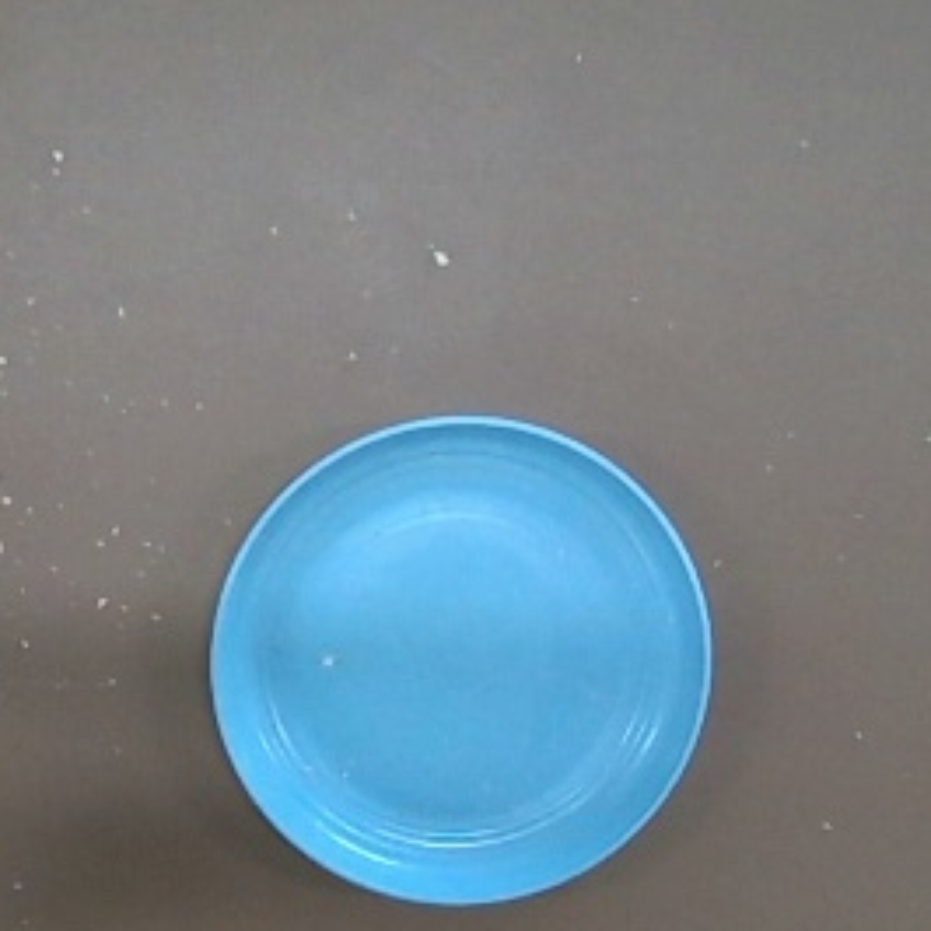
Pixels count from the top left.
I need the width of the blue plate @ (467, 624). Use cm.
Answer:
Something like 19.8cm.
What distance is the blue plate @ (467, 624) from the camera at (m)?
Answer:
The depth is 0.553m.
